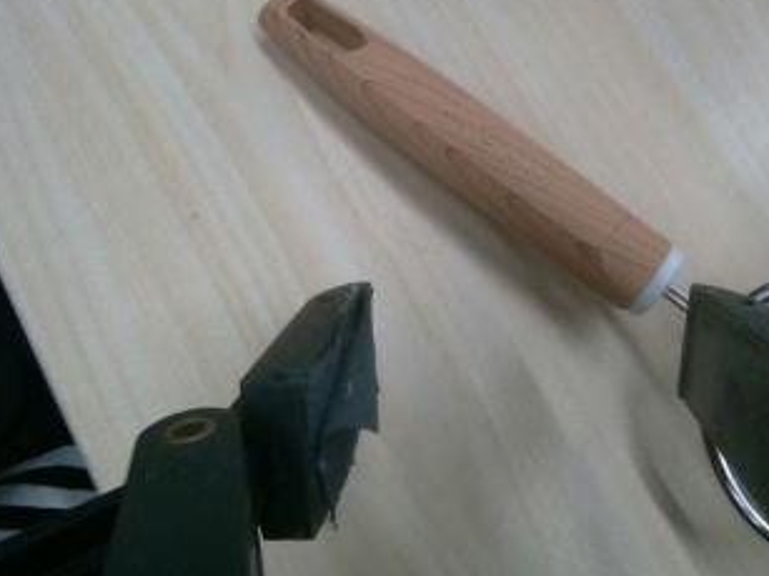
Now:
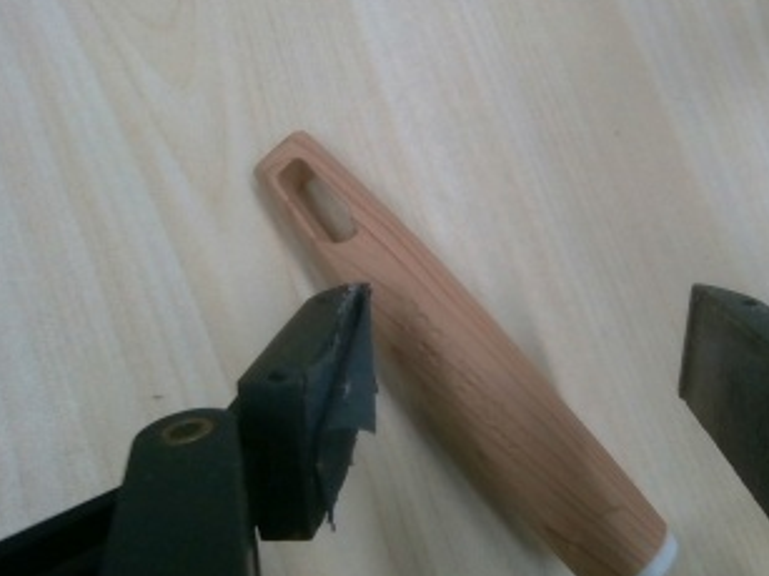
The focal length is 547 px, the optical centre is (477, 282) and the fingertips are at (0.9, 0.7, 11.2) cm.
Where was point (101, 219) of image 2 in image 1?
[120, 71]
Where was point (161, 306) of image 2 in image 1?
[187, 143]
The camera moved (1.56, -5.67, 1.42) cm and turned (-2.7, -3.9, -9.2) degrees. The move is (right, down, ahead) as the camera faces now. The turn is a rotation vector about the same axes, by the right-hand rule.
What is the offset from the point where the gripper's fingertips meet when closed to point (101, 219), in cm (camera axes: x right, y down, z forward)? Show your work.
Same point in image 1: (120, 71)
Lens distortion: small
With the camera's turn undone = (120, 71) rotated by (2.7, 3.9, 9.2) degrees = (203, -1)
Disparity in y = -1 - 219 = -220 px
Pixels from centre = -1 - 282 = -283 px
Depth = (focal length * move down - pixels from centre * move ahead) / disparity = (547 * (-5.67) - (-283) * 1.42) / (-220) = (-3101.49 - (-401.86)) / (-220) = -2699.63 / (-220) = 12.3 cm
Right of the camera = (x - centre x) * depth / focal length = (101 - 477) * 12.3 / 547 = -8.5 cm
Down from the camera = (y - centre y) * depth / focal length = (219 - 282) * 12.3 / 547 = -1.4 cm
From the fingertips = (right, down, depth) - fingertips = (-8.5, -1.4, 12.3) - (0.9, 0.7, 11.2) = (-9.4, -2.1, 1.1) cm
Between the fingers? no
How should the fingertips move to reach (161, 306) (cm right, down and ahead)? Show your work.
Same point in image 1: (187, 143)
Lens distortion: small
With the camera's turn undone = (187, 143) rotated by (2.7, 3.9, 9.2) degrees = (256, 79)
Disparity in y = 79 - 306 = -227 px
Pixels from centre = 79 - 282 = -203 px
Depth = (focal length * move down - pixels from centre * move ahead) / disparity = (547 * (-5.67) - (-203) * 1.42) / (-227) = (-3101.49 - (-288.26)) / (-227) = -2813.23 / (-227) = 12.4 cm
Right of the camera = (x - centre x) * depth / focal length = (161 - 477) * 12.4 / 547 = -7.2 cm
Down from the camera = (y - centre y) * depth / focal length = (306 - 282) * 12.4 / 547 = 0.5 cm
From the fingertips = (right, down, depth) - fingertips = (-7.2, 0.5, 12.4) - (0.9, 0.7, 11.2) = (-8.1, -0.2, 1.2) cm
Between the fingers? no
